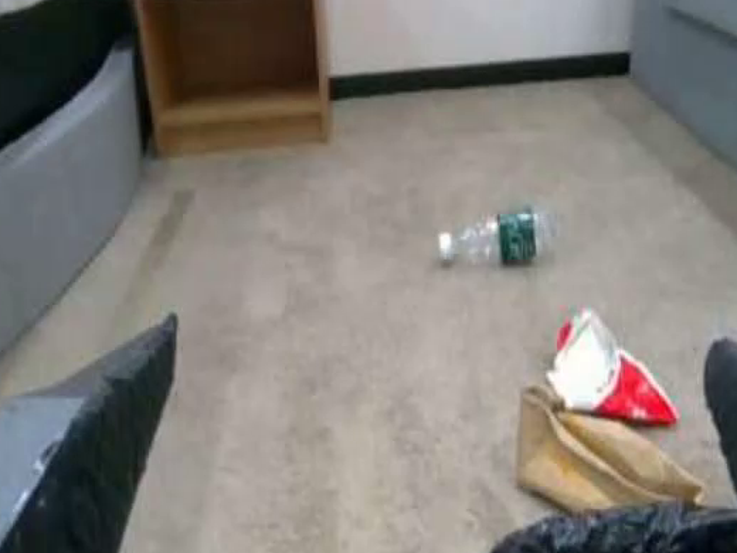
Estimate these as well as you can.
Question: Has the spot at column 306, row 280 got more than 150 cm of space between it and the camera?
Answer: No.

